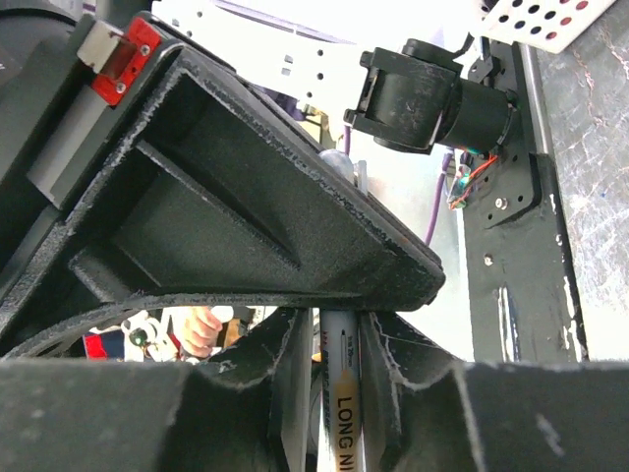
The side offset from the fingertips to the white printed pen barrel at pixel (x=342, y=447) works out to 0.1 inches right.
